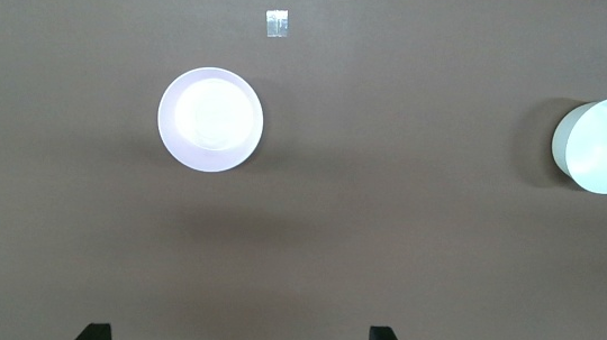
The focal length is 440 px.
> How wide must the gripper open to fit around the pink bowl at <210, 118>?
4.9 in
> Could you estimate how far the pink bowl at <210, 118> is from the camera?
21.3 in
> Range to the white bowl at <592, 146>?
21.5 in
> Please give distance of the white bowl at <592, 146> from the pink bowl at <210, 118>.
19.0 in
